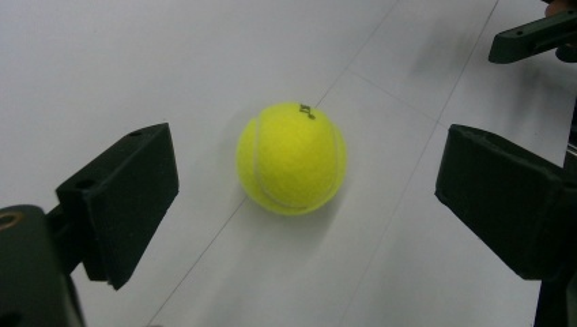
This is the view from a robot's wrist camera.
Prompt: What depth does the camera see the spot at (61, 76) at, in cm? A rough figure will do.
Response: around 22 centimetres

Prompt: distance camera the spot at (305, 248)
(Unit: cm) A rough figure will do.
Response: around 19 centimetres

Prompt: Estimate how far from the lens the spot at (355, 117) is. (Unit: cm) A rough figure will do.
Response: around 25 centimetres

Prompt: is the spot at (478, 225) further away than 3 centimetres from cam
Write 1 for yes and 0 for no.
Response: 1

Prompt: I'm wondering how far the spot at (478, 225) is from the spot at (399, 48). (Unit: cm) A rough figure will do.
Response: around 26 centimetres

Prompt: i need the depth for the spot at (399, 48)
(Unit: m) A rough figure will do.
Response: around 0.29 metres

